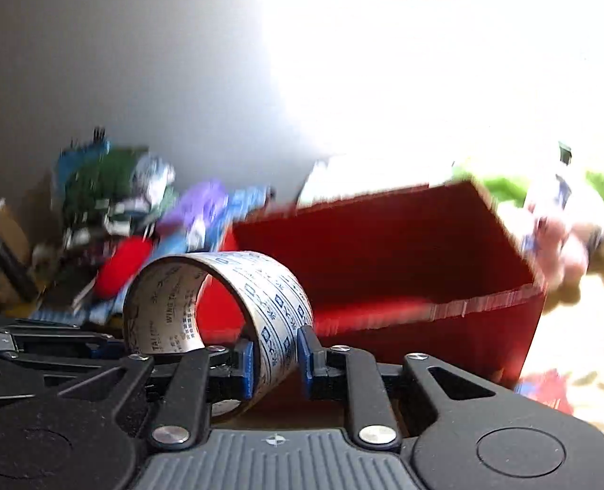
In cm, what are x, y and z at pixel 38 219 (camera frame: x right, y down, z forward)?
(-109.5, -10.8, 116.7)

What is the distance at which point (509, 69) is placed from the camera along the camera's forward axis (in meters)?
0.61

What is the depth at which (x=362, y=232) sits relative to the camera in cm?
41.1

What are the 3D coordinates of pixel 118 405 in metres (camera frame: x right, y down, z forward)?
(-0.038, 0.034, 0.060)

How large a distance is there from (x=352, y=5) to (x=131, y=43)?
1.817 feet

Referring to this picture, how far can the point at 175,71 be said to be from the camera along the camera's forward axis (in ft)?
2.48

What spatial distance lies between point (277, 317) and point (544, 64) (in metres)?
0.84

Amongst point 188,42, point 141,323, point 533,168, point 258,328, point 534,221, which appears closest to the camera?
point 258,328

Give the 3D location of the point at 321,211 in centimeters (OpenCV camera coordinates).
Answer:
(2.3, -3.8, 39.9)

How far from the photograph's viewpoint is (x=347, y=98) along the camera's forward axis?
0.73 metres

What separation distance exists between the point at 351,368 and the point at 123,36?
0.96 metres

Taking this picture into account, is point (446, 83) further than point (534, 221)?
Yes

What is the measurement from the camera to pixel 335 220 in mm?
405

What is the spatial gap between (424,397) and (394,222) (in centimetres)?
34.2

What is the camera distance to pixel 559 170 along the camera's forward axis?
390 mm

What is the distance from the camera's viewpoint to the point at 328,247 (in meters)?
0.43

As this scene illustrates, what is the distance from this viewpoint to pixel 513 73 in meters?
0.61

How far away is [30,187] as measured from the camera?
107.1 centimetres

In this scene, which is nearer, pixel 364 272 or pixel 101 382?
pixel 101 382

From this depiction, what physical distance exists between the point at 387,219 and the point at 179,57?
2.200 feet

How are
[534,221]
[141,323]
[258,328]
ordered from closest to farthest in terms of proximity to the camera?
1. [258,328]
2. [141,323]
3. [534,221]

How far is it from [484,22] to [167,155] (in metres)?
0.86

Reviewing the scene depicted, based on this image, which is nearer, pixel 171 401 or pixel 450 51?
pixel 171 401
